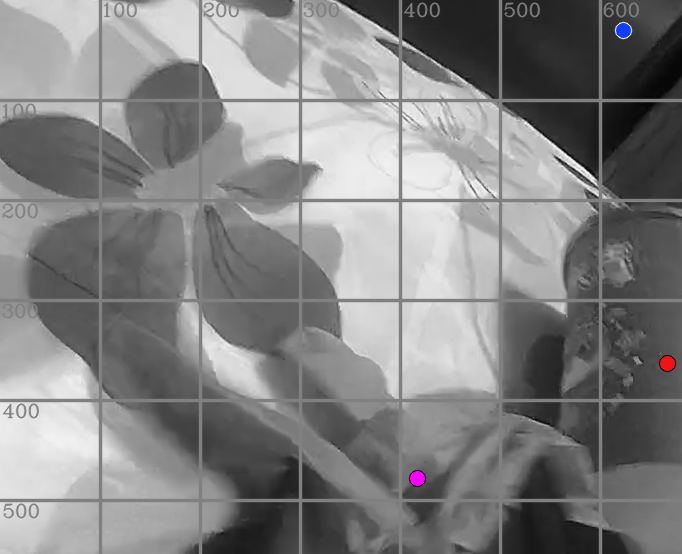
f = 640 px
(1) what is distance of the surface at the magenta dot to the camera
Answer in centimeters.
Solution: 10.8
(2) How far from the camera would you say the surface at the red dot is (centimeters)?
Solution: 13.1
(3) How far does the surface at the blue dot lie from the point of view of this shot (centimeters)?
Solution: 62.3
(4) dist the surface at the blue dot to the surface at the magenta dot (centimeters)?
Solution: 66.7
